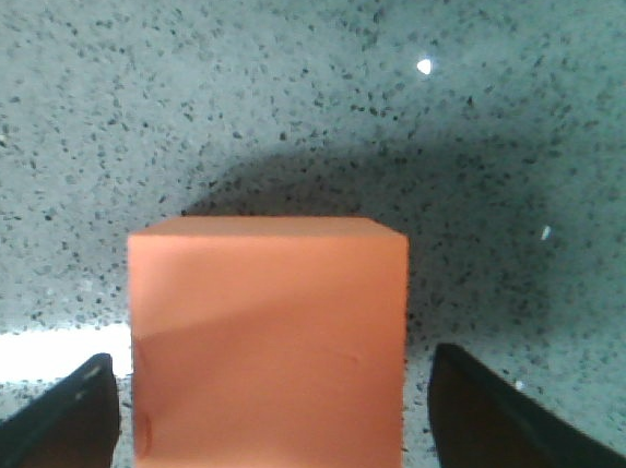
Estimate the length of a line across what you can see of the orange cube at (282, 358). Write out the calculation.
Real size ≈ 5.9 cm
Edges: (134, 358), (403, 358)
Size in the image = 403 - 134 = 269 px
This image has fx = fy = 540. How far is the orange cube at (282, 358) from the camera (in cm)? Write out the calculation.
Depth = focal length · real size / size in the image = 540 · 5.9 / 269 = 11.8 cm
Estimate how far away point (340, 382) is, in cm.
11.9
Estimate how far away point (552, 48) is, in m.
0.170
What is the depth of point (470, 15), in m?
0.170
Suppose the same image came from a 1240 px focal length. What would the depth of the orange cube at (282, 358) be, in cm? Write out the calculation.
Depth = focal length · real size / size in the image = 1240 · 5.9 / 269 = 27.2 cm
